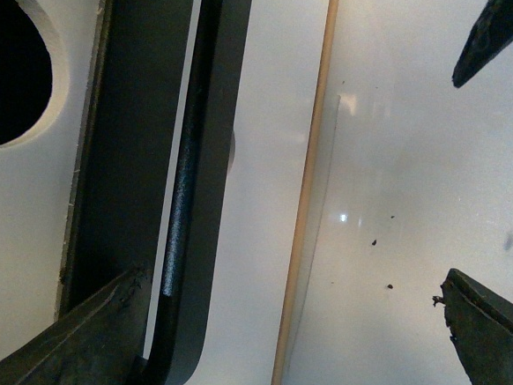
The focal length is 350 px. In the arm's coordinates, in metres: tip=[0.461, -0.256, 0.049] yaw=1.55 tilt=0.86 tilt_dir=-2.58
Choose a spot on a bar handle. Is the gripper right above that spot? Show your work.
Bar handle: pixel (180, 193)
Where the gripper would land: (392, 273)
Gap right in the picture ≈ -0.011 m
Gap up in the picture ≈ 0.020 m
Picture right, in the arm's axes = (cos(yaw), sin(yaw)) = (cos(1.55), sin(1.55)) = (0.021, 1.000)
Picture up, in the arm's axes = (-sin(yaw), cos(yaw)) = (-1.000, 0.021)
Move = gap right · picture right + gap up · picture up = -0.011 · (0.021, 1.000) + 0.020 · (-1.000, 0.021) = (-0.020, -0.011) m
New position = tip + move = (0.461, -0.256) + (-0.020, -0.011) = (0.441, -0.267) m
Distance to move = √((-0.020)² + (-0.011)²) = 0.023 m
Lined up (within 0.02 m)? 0.023 ≥ 0.02, so no
